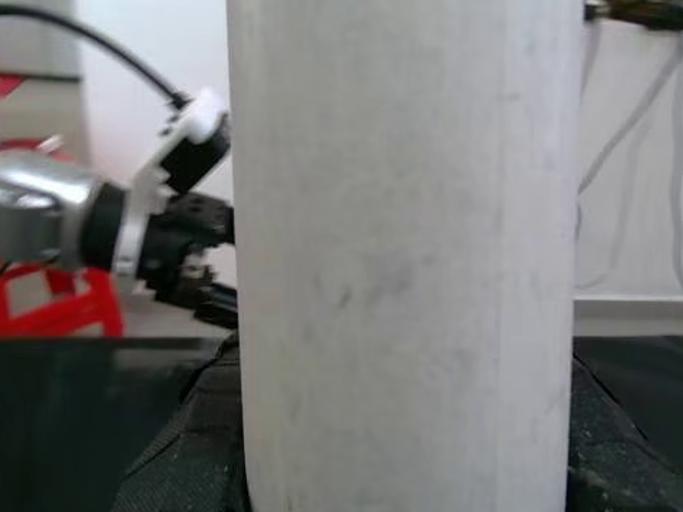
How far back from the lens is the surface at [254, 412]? 6 centimeters
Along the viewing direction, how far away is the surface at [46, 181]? 29 centimeters
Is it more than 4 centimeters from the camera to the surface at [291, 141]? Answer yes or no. Yes
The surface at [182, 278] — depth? 31 centimeters
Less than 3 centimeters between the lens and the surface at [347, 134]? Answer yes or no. No
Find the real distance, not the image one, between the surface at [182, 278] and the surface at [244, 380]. 26 centimeters
